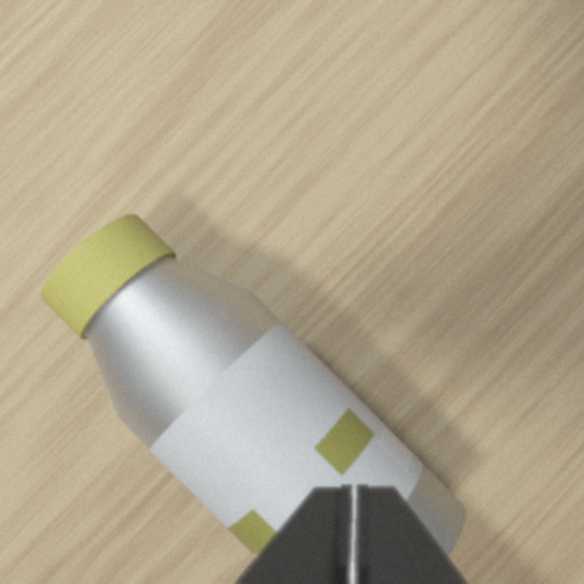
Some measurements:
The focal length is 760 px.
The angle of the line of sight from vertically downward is 4°.
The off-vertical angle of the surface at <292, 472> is 84°.
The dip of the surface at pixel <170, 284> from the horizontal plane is 45°.
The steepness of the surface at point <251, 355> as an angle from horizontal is 36°.
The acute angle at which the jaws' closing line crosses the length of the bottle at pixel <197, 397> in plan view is 46°.
